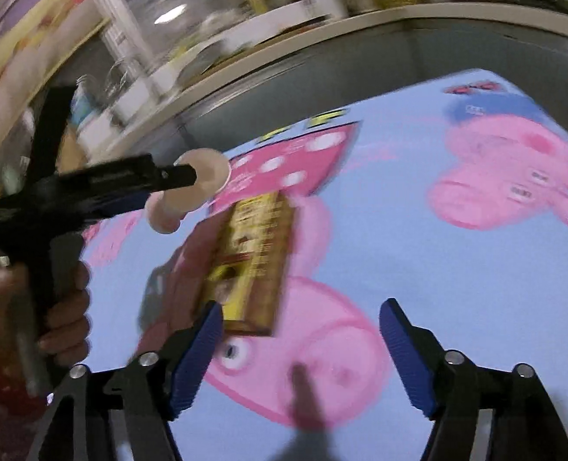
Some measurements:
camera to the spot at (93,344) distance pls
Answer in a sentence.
The spot at (93,344) appears at a camera distance of 10.4 inches.
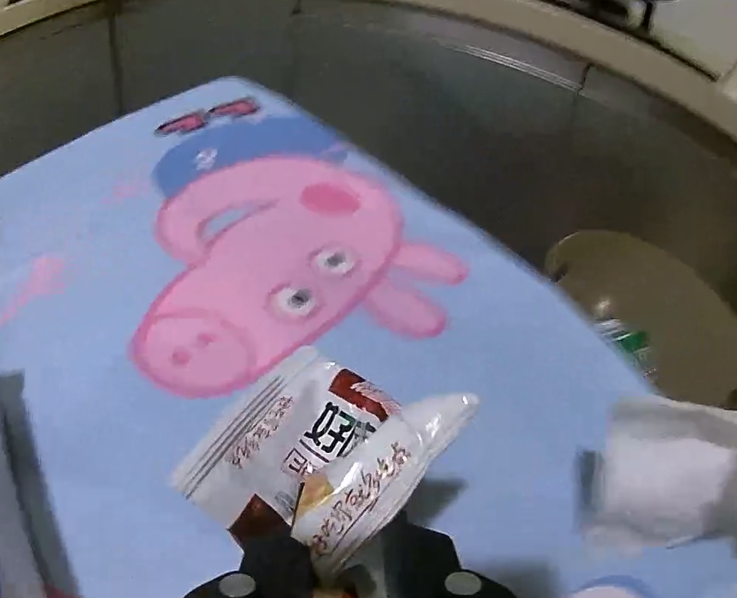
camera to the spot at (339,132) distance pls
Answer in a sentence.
The spot at (339,132) appears at a camera distance of 24.8 inches.
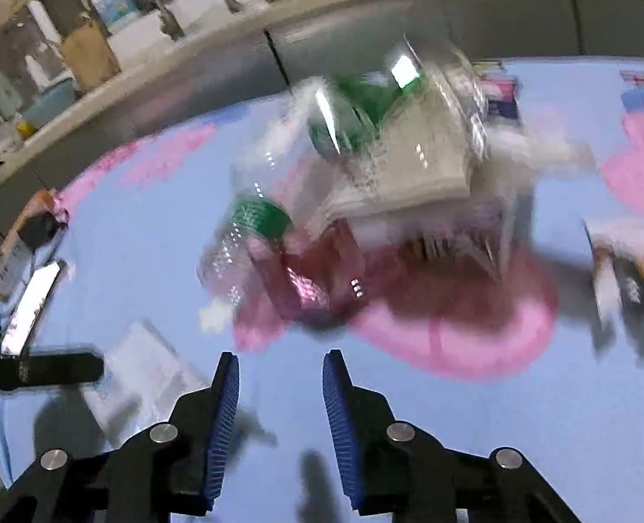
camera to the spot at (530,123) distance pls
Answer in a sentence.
The spot at (530,123) appears at a camera distance of 9.9 inches.
